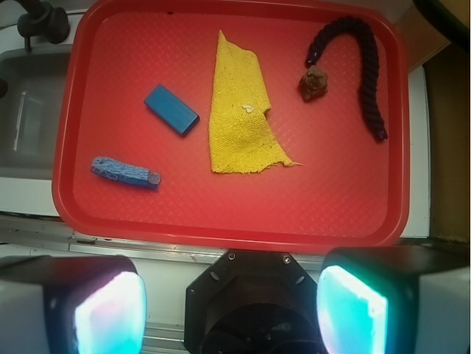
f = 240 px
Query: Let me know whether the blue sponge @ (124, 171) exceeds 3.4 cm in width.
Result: No
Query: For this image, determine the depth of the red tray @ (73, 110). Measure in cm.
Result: Roughly 28.7 cm.
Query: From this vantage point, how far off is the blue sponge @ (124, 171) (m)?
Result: 0.272 m from the camera.
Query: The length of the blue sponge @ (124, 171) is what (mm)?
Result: 80 mm, roughly.
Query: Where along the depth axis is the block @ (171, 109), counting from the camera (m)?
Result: Looks like 0.282 m.
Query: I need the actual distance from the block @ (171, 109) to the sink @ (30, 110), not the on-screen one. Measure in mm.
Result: I get 195 mm.
